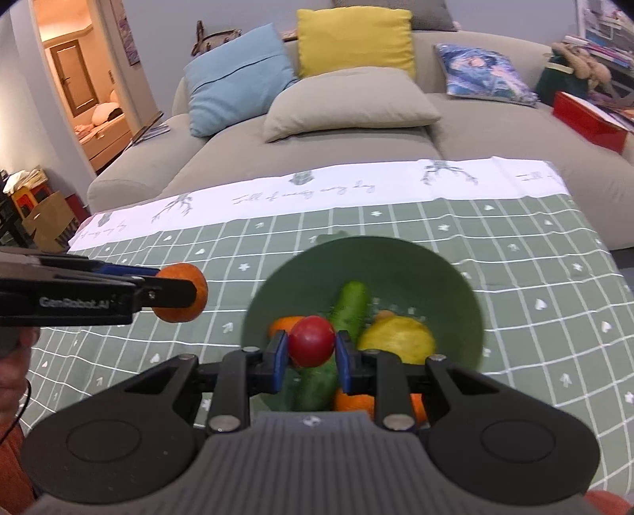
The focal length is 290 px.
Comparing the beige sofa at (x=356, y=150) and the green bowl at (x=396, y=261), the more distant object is the beige sofa.
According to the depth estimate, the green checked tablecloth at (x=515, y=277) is 12.2 in from the camera.
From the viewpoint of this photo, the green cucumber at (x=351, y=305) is 10.9 in away.
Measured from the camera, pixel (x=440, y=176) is 19.6 in away.
